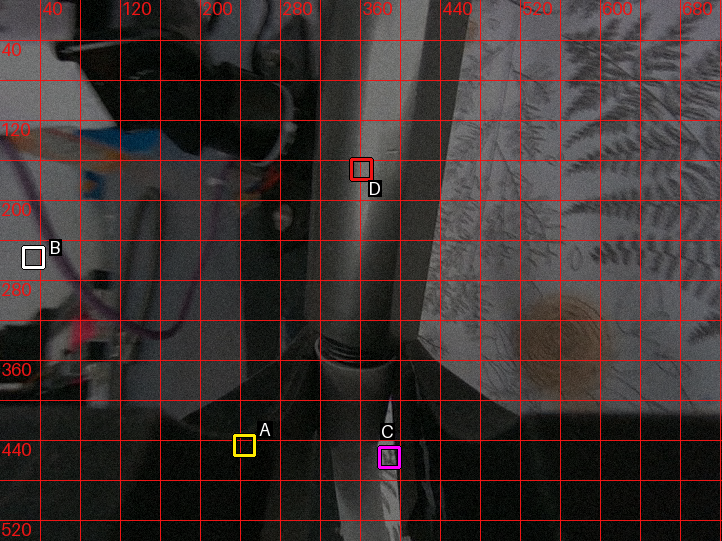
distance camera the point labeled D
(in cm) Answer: About 9.0 cm.
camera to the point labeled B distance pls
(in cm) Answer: About 185.4 cm.
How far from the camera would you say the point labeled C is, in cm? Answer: About 23.7 cm.
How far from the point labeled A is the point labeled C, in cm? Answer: About 20.7 cm.
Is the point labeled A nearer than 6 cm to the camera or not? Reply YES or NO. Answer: YES.
